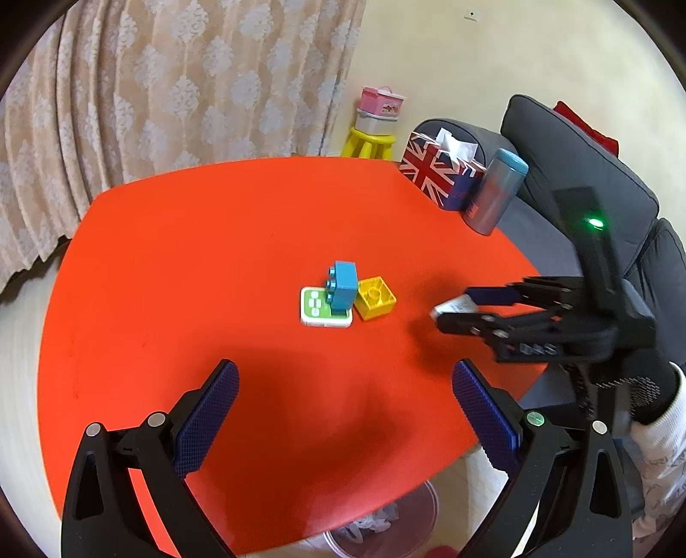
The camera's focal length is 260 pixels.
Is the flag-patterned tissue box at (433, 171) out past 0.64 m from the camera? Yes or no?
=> No.
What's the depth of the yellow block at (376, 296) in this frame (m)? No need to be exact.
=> 0.25
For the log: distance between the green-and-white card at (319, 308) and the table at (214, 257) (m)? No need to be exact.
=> 0.13
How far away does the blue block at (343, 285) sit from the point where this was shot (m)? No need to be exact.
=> 0.22
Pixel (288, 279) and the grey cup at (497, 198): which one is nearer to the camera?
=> pixel (288, 279)
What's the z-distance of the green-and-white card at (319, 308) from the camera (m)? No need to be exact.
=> 0.24
